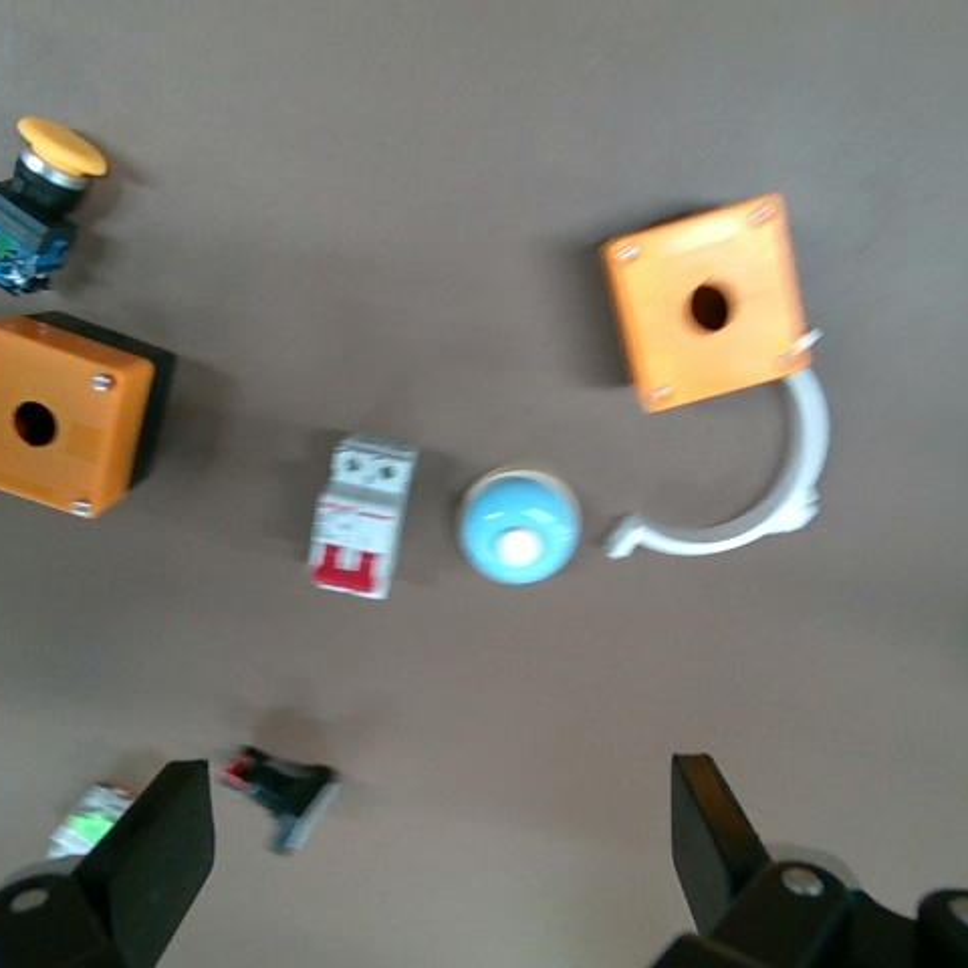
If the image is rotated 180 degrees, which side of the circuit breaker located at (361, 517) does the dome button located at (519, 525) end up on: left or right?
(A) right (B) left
(B)
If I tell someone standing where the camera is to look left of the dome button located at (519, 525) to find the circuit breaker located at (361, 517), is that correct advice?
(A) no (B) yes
(B)
